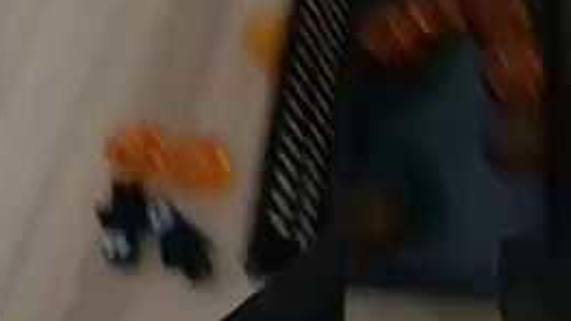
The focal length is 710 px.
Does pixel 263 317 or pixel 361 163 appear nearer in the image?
pixel 263 317

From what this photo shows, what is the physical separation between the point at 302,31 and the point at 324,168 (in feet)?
0.165

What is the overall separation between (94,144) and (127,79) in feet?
0.104

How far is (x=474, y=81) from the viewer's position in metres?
0.279

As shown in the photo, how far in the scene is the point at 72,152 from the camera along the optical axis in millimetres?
305

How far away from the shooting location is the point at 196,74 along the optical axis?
12.11 inches

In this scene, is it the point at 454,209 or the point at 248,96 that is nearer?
the point at 454,209

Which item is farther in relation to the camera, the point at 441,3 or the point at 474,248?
the point at 441,3

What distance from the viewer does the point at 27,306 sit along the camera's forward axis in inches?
11.23

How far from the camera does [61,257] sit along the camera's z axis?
29.0 centimetres

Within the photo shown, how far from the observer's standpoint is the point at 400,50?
28.5 cm

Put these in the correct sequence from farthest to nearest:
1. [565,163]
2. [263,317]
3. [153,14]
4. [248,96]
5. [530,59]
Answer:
[153,14], [248,96], [530,59], [565,163], [263,317]

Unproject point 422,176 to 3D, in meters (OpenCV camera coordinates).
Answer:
(0.054, 0.006, 0.270)

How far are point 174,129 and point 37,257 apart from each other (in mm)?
73

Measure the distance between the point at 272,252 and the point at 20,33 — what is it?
182 millimetres

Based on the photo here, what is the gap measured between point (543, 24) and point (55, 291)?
22.0cm

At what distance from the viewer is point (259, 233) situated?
22.0 cm

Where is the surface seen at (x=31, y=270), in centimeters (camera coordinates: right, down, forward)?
(-9.8, 4.3, 29.0)

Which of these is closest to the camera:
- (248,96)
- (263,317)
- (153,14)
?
(263,317)

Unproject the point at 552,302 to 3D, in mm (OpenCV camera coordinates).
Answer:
(32, 17, 81)

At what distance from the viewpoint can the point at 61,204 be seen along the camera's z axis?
0.977 feet

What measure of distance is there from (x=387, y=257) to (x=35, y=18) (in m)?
0.196

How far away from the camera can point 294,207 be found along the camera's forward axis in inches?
9.32
